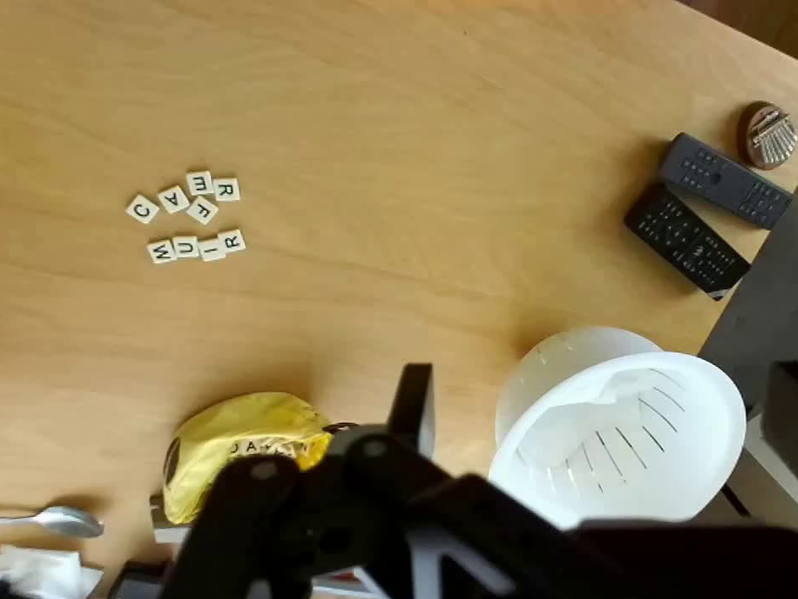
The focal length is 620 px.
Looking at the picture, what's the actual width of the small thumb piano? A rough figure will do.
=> 6 cm
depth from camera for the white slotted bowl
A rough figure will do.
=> 67 cm
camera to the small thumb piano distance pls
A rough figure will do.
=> 60 cm
